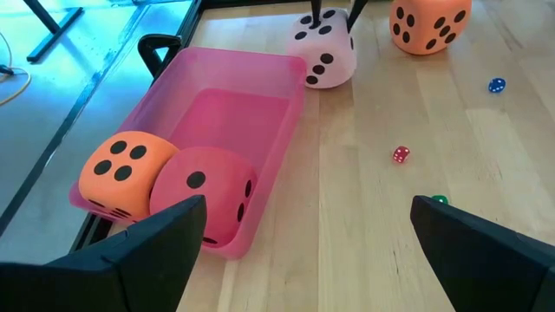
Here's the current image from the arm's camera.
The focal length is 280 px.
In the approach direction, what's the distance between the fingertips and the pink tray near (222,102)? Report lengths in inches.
13.2 inches or so.
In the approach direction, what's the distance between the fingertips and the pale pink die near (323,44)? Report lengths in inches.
10.8 inches or so.
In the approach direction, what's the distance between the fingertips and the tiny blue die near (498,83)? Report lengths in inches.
11.3 inches or so.
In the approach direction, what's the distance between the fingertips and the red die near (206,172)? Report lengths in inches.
5.2 inches or so.
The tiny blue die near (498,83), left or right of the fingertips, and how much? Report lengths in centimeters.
For the tiny blue die near (498,83): 28.0 centimeters to the right.
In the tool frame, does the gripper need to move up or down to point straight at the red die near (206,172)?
In the gripper's frame, the vertical direction toward the red die near (206,172) is down.
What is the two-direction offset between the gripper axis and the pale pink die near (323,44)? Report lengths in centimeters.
The in-plane displacement from the gripper axis to the pale pink die near (323,44) amounts to 4.1 centimeters to the right and 7.1 centimeters up.
